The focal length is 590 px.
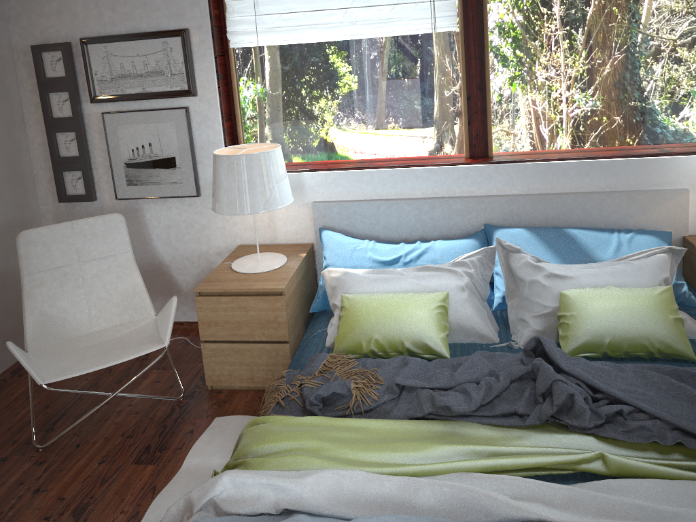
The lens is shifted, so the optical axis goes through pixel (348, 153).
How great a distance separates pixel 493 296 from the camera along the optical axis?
279 centimetres

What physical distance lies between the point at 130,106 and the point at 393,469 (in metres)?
2.40

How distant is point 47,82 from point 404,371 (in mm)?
2513

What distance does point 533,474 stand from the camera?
1.64 m

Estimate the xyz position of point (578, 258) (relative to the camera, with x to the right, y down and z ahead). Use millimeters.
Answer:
(1072, 490, 2763)

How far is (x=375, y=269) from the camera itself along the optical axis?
9.03ft

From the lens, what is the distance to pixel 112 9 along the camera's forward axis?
126 inches

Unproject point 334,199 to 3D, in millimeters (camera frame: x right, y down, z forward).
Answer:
(-71, 248, 3195)

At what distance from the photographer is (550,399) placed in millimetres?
1790

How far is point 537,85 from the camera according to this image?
3.06m

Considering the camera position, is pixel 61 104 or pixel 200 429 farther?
pixel 61 104

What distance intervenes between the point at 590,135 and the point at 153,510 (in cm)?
255

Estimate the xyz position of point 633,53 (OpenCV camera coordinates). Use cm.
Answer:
(142, -50, 295)

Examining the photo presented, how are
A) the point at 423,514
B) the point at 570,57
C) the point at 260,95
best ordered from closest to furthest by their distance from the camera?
the point at 423,514, the point at 570,57, the point at 260,95

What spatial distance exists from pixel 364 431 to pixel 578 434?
24.9 inches

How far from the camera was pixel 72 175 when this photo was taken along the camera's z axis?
3.39 meters

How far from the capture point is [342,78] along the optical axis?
3.21 m

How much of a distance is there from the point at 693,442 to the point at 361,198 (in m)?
1.86

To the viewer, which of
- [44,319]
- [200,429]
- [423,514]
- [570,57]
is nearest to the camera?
[423,514]

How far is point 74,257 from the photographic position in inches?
117

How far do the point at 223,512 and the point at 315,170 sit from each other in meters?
1.84

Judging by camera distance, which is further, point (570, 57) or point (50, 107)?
point (50, 107)

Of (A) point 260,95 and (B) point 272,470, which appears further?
(A) point 260,95
